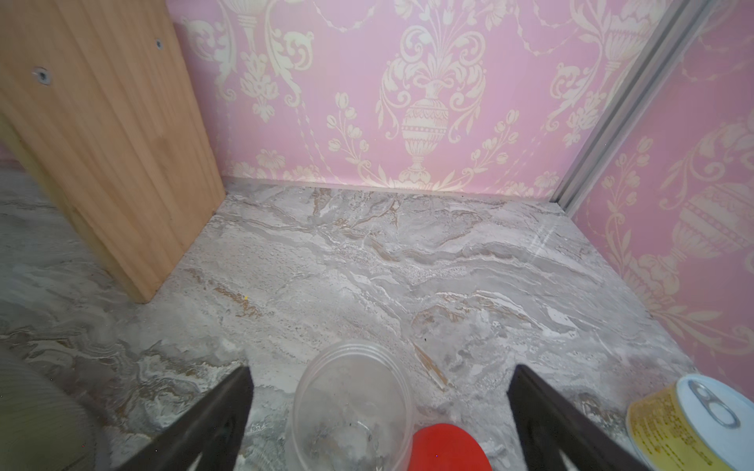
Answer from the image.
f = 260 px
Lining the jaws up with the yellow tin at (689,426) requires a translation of 24.3 cm to the right and 13.2 cm down.
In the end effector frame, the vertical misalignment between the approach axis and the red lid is 14.4 cm down.
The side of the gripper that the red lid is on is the right.
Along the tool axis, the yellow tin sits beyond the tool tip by 6.0 cm.
